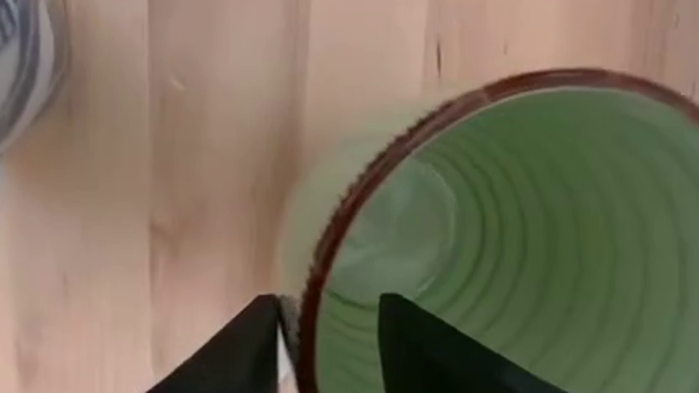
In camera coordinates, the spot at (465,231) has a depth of 17.5 centimetres.
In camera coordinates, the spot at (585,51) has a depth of 20.7 centimetres.
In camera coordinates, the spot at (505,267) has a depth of 15.8 centimetres.
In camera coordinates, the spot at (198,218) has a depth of 17.8 centimetres.
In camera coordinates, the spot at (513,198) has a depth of 15.2 centimetres.
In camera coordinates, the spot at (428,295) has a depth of 17.9 centimetres.
